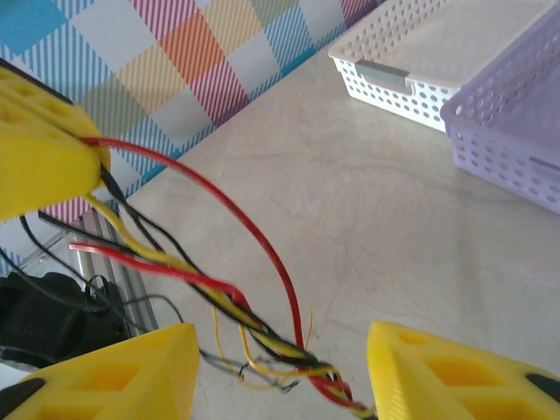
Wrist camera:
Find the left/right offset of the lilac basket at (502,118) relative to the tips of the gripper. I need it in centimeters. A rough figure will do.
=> 25 right
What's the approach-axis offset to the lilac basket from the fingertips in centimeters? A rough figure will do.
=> 33
